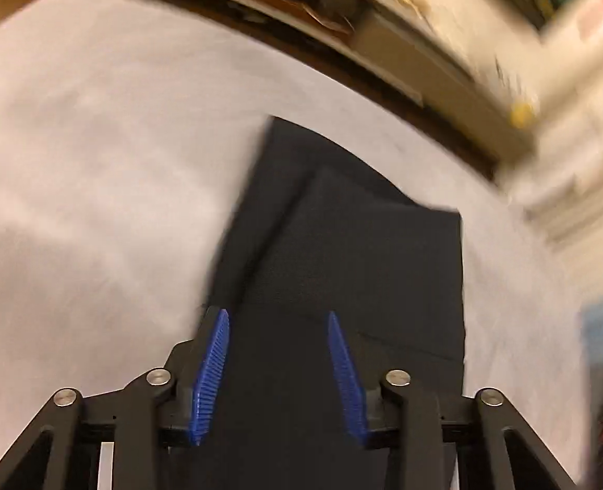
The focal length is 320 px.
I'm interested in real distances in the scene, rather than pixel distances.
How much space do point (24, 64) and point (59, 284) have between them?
0.240 m

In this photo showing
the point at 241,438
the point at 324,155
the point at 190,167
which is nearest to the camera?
the point at 241,438

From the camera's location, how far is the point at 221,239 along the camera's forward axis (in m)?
0.246

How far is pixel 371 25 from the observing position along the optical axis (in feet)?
3.761

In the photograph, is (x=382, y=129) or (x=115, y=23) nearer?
(x=115, y=23)

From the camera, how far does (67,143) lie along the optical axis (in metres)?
0.195

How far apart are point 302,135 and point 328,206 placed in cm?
8.8

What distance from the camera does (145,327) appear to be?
0.609 ft

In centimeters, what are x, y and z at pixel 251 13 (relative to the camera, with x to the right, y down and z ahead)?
(-21.1, -107.7, 121.6)

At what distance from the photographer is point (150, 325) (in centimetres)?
18.8

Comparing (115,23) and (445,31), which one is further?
(445,31)

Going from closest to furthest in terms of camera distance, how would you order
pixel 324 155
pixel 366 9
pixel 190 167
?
pixel 190 167 < pixel 324 155 < pixel 366 9

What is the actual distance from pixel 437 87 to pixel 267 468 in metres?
1.652

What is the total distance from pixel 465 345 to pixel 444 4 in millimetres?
1779

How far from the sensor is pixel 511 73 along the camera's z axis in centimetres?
152.6

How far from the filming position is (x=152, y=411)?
6.1 cm

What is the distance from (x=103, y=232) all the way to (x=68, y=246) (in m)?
0.027

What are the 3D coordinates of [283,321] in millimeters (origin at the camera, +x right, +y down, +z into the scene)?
(-13, 58, 240)

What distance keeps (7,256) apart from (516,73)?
92.97 inches

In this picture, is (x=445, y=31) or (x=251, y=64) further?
(x=445, y=31)

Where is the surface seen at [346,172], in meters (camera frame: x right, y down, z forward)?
(0.048, -0.076, 0.338)

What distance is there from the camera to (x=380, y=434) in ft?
0.216

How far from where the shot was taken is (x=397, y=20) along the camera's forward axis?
1147mm
